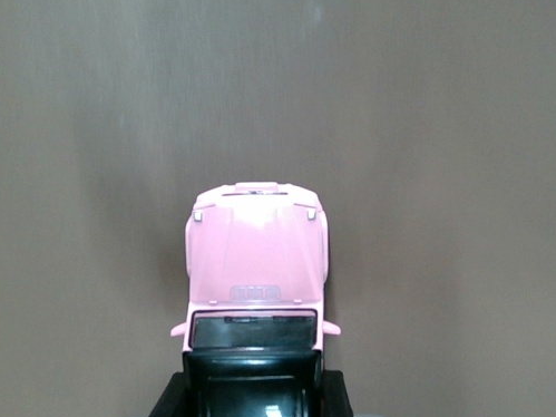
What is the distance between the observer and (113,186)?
17.3cm

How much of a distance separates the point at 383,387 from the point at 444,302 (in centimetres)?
4.6

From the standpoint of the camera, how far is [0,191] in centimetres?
17.0

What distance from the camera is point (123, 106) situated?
17.3cm

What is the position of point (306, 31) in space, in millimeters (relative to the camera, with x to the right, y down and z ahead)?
(12, -71, 177)

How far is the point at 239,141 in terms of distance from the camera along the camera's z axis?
0.579 feet

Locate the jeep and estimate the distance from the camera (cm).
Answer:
[256, 261], 14.7 cm

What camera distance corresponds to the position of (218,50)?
0.573 ft

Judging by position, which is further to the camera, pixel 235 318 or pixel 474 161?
pixel 474 161

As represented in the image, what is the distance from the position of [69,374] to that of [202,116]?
0.119 meters

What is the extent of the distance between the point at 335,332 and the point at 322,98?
0.094 m

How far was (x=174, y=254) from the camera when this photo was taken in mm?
176

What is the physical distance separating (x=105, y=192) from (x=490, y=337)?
0.578ft

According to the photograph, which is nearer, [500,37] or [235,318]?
[235,318]

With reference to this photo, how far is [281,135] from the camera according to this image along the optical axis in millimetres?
178

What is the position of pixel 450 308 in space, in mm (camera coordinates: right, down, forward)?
(76, 44, 185)

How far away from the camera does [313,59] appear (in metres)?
0.177
